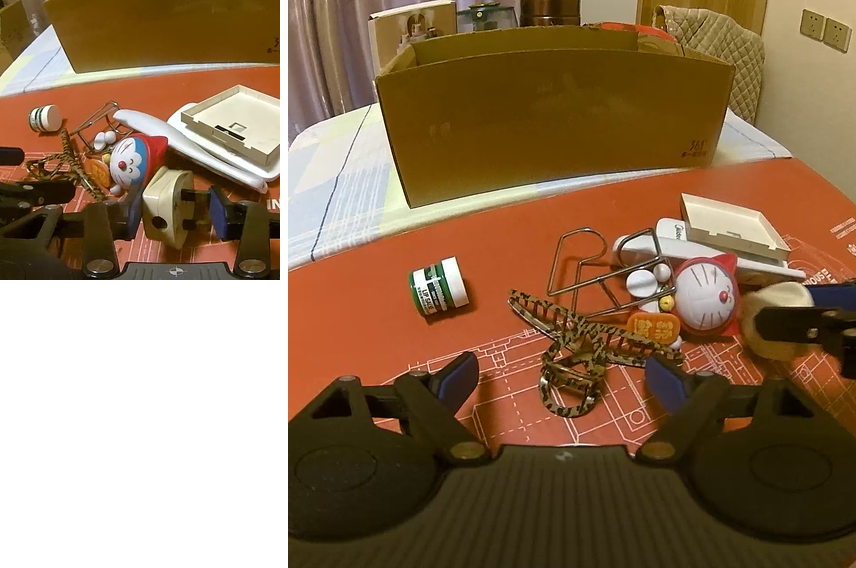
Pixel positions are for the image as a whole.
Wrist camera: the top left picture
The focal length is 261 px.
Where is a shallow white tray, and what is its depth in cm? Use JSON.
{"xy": [246, 125], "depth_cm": 21.5}
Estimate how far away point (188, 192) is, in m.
0.130
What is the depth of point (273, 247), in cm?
13.7
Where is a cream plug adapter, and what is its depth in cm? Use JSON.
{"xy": [166, 205], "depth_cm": 11.9}
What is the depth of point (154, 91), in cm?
30.5
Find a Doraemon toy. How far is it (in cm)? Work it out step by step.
Position in the image: (135, 160)
Opposite edges: (108, 166), (165, 154)
Size in the image = sqrt((165 - 108)**2 + (166 - 154)**2) = 58 px
Actual size ~ 4.3 cm
Depth = focal length * actual size / size in the image = 261 * 4.3 / 58 = 19.3 cm
